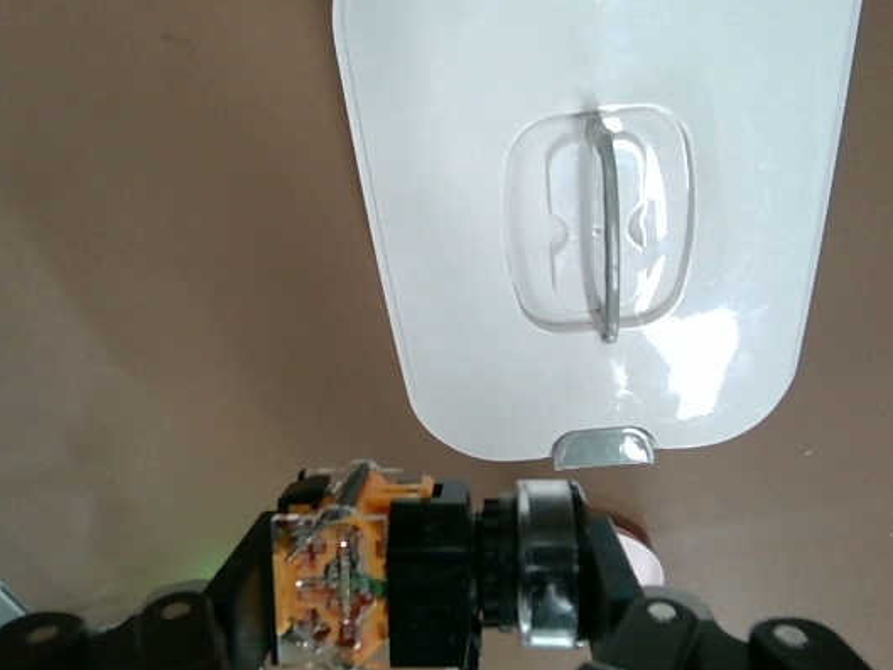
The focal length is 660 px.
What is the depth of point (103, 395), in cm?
60.2
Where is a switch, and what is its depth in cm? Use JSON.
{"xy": [421, 588], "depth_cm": 13.0}
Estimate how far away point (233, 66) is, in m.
0.449
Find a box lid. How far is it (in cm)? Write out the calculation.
Location: (741, 107)
Opposite edges: (363, 184), (829, 184)
Size in pixels = 829 - 363 = 466 px
Physical size: about 23.4 cm
Distance = focal length * physical size / size in pixels = 660 * 23.4 / 466 = 33.1 cm
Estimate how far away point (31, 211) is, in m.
0.508
